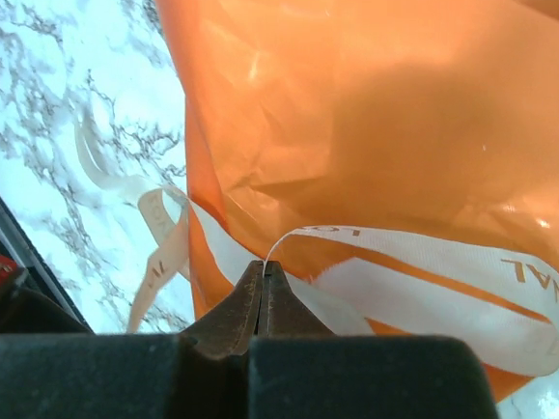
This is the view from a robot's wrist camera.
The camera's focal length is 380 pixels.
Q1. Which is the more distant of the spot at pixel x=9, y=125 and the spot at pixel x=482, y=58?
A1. The spot at pixel x=9, y=125

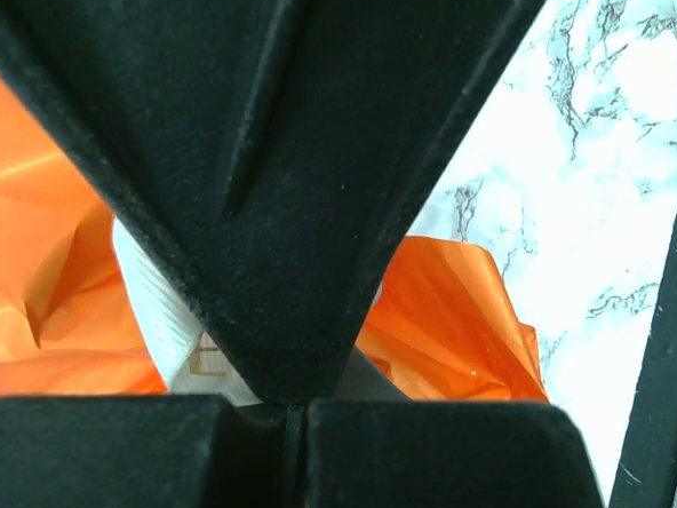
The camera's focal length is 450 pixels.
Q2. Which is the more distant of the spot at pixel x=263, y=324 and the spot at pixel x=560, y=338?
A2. The spot at pixel x=560, y=338

